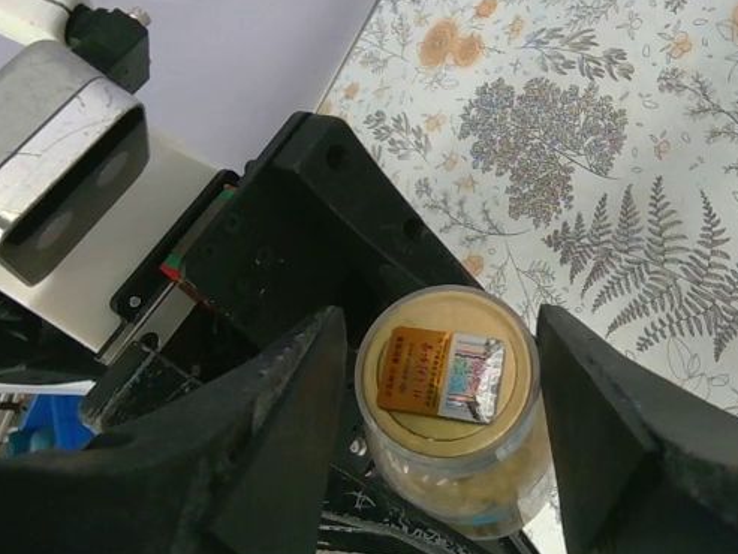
Q: Distance of the round bottle cap near <457, 309> from the gripper fingertips (metres)?
A: about 0.009 meters
